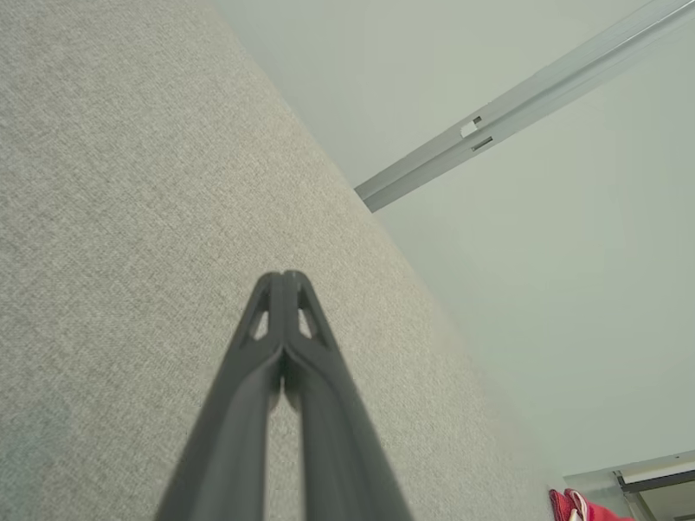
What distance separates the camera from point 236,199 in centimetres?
25.3

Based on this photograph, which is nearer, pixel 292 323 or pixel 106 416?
pixel 292 323

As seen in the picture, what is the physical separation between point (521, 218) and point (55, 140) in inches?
31.67

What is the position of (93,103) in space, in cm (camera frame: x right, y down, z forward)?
(-12.4, -7.8, 18.8)

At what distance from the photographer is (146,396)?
15.4cm

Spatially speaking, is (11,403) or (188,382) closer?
(11,403)

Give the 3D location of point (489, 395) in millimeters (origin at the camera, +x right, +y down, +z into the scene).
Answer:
(157, 152, 507)

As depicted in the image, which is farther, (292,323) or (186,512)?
(292,323)

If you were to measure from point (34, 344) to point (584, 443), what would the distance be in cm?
133.6

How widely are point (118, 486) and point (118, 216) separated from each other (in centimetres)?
11.0

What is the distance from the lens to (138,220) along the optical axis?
182 millimetres

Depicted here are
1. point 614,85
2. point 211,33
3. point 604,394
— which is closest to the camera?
point 211,33

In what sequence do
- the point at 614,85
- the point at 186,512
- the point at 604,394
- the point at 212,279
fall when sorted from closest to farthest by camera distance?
the point at 186,512 → the point at 212,279 → the point at 614,85 → the point at 604,394

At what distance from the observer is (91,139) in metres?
0.179

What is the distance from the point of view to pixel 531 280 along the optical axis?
91.0 cm

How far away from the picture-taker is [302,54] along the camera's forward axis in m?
0.686

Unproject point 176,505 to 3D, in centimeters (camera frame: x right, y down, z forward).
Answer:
(-2.1, 3.1, 4.9)

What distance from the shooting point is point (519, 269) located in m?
0.898

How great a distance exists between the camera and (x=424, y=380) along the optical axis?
363mm

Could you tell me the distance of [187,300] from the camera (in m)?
0.188

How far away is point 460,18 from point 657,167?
413 mm

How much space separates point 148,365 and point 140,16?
237 mm

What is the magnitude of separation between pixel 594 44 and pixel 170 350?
2.413 ft
